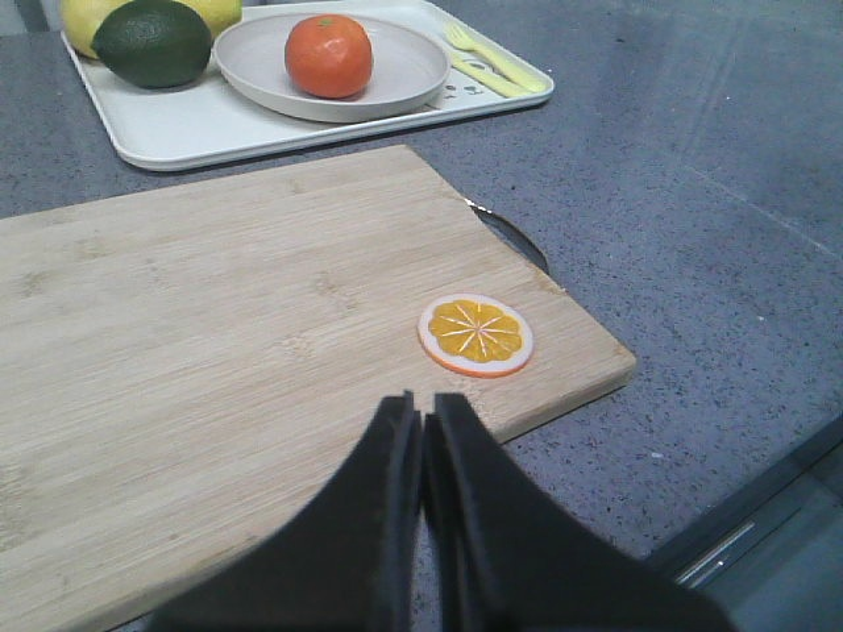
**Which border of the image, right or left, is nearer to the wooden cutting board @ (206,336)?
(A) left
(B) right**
A

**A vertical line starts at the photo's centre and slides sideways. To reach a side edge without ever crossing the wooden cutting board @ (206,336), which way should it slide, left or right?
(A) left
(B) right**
B

